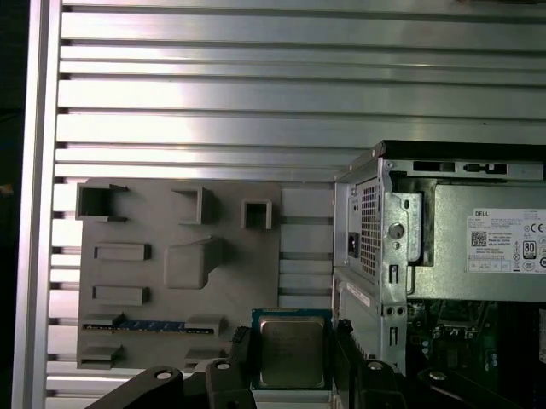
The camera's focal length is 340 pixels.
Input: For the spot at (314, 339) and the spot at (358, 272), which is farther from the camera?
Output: The spot at (358, 272)
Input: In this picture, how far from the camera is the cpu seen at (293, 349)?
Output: Roughly 0.152 metres
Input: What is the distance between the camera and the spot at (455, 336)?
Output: Roughly 0.358 metres
